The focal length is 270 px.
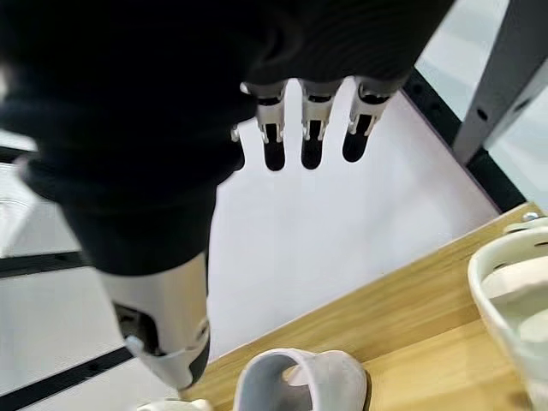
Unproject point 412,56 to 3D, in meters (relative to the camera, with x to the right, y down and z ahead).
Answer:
(0.041, -0.044, 0.073)

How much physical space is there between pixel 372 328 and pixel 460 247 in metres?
0.114

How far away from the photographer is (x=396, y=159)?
1.164 ft

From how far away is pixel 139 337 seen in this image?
6.4cm

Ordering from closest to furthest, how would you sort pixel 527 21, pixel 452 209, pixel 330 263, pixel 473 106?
pixel 527 21
pixel 473 106
pixel 452 209
pixel 330 263

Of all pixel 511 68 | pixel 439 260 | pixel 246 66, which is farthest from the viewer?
pixel 439 260

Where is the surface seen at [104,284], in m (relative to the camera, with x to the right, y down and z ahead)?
(-0.035, 0.015, 0.060)

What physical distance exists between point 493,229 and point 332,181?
0.203m

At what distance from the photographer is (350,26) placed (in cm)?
6.2

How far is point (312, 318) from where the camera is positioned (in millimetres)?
313

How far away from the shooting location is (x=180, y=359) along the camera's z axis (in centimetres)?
7.4

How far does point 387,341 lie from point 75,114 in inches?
11.87

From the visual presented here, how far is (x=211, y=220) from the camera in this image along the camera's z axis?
6.5 cm

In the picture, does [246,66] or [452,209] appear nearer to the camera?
[246,66]

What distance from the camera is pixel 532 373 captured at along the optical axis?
128 mm

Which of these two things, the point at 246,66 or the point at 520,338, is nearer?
the point at 246,66

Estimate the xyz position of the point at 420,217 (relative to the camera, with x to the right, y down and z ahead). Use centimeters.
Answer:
(19.8, -0.1, 33.7)

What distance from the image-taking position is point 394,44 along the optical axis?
0.068 metres

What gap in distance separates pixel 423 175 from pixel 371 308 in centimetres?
18.2

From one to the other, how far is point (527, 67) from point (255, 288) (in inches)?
16.21

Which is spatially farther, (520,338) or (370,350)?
(370,350)

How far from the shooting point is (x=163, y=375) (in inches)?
3.10

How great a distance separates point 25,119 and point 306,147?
167 millimetres
